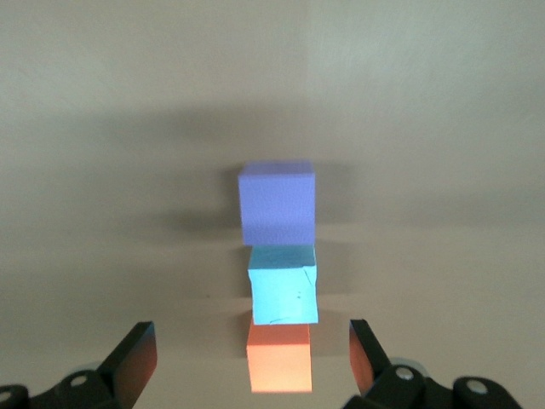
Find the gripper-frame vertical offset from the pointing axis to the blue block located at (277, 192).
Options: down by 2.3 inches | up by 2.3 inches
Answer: up by 2.3 inches
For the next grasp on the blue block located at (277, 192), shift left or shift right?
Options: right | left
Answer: right
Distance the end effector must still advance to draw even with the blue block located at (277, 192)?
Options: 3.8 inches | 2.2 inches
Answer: 3.8 inches
